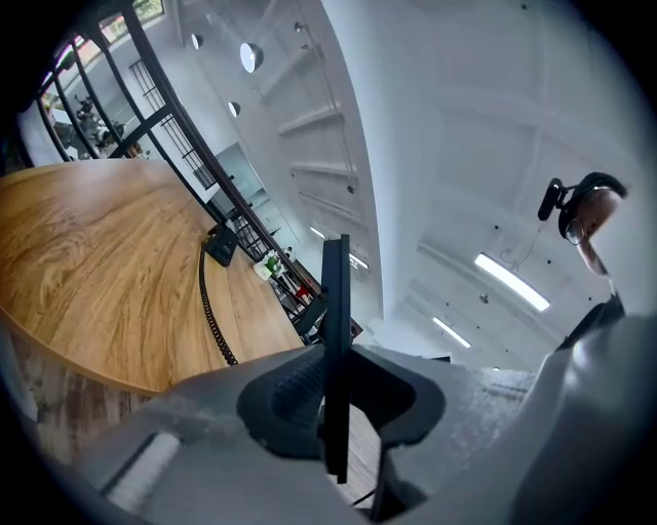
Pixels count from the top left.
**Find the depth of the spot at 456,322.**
342.4 centimetres

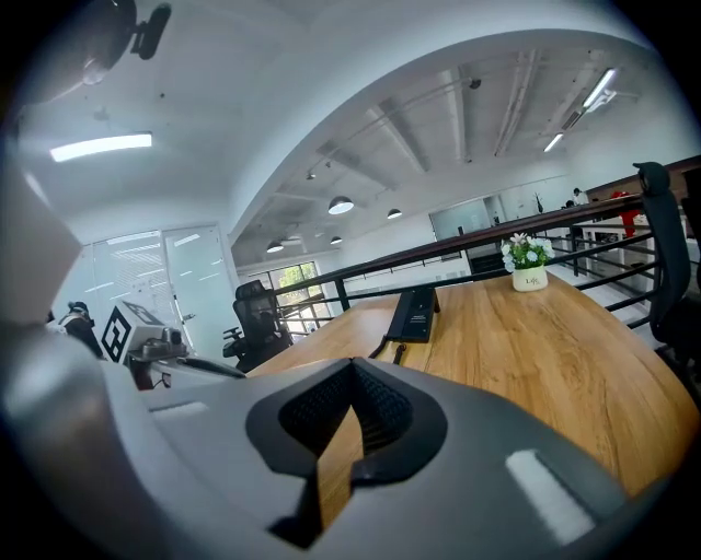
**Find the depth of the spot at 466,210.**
494.0 centimetres

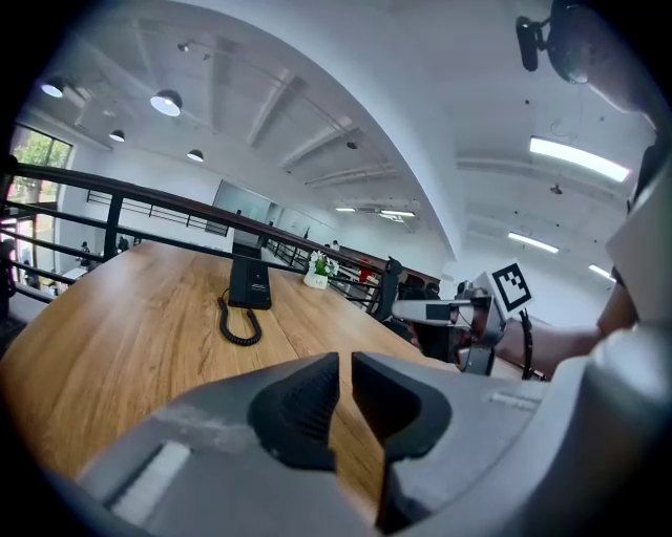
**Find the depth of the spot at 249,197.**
518.7 centimetres

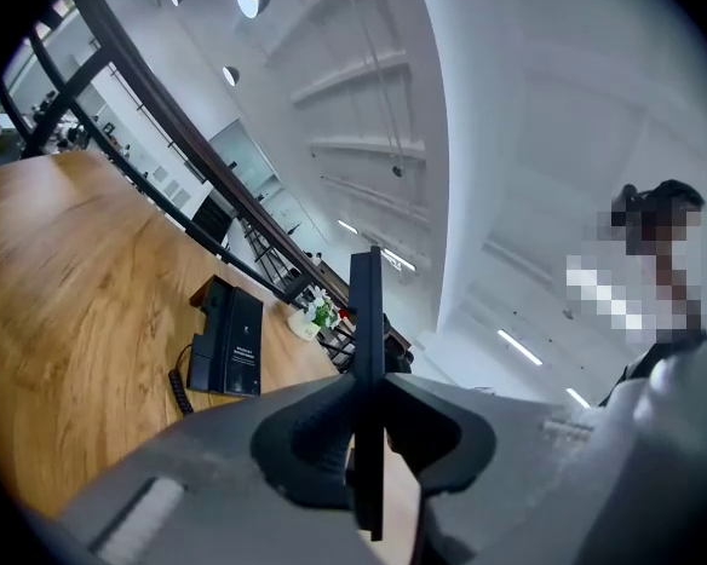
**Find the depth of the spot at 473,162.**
121.3 centimetres

